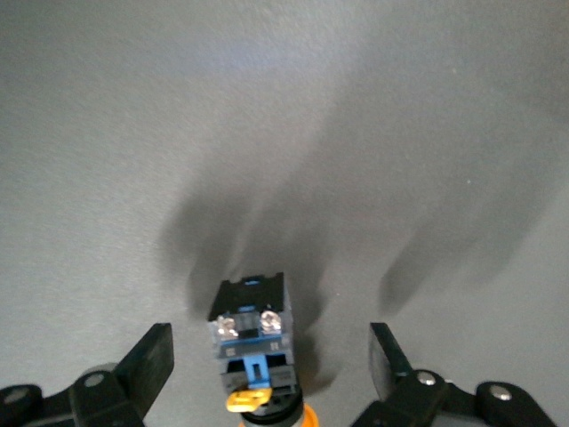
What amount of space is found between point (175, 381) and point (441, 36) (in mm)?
195

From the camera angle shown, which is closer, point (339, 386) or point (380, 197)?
point (380, 197)

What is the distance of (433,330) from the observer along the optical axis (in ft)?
0.549

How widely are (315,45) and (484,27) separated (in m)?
0.067

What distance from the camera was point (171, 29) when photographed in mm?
130

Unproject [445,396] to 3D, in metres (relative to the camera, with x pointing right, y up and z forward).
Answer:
(0.046, -0.052, 0.099)

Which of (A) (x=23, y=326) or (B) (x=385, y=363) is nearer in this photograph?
(B) (x=385, y=363)

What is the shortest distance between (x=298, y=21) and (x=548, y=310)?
6.95 inches

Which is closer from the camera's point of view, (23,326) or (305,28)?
(305,28)

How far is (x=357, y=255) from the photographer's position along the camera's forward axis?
0.512 feet

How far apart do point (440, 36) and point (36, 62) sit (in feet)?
0.518

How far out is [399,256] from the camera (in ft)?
0.515

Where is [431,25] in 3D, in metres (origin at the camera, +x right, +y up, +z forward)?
(0.056, 0.074, 0.133)

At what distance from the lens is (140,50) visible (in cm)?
13.2

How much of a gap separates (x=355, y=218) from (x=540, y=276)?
0.313 feet

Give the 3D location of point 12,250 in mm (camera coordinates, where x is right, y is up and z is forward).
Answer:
(-121, -16, 151)

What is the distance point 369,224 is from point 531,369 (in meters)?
0.119

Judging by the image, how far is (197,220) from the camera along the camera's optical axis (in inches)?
5.90

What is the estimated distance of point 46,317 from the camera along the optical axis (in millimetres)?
159

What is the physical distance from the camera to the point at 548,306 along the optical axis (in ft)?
0.545

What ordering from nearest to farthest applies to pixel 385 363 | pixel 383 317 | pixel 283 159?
pixel 385 363
pixel 283 159
pixel 383 317

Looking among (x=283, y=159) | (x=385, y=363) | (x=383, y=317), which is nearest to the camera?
(x=385, y=363)

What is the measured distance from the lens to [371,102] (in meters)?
0.140
